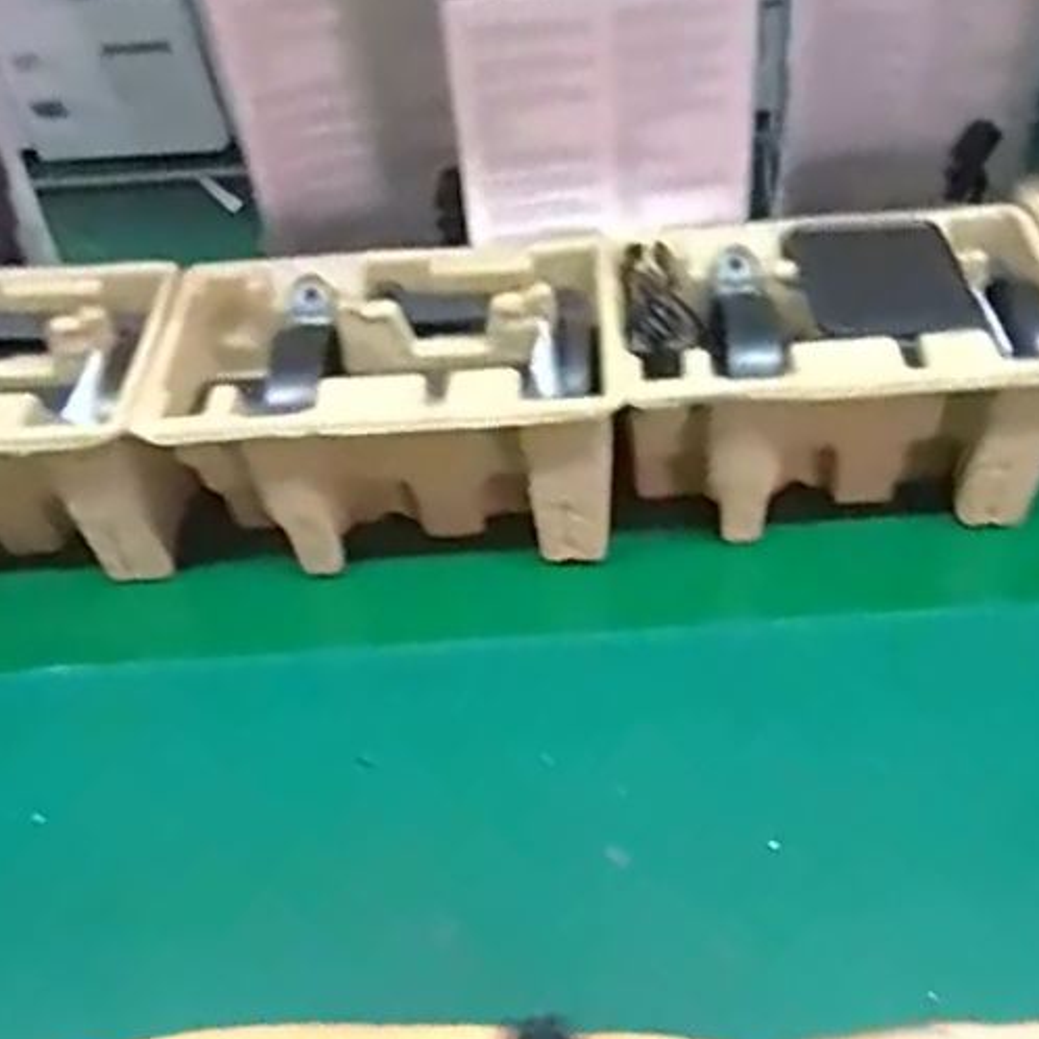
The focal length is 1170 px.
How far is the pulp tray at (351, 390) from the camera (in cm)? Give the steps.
Opposite edges: (134, 424), (623, 399)
True size ≈ 25.6 cm
Size in pixels = √((623 − 134)² + (424 − 399)²) = 490 px
Depth = focal length × true size ÷ size in pixels = 1170 × 25.6 ÷ 490 = 61.1 cm
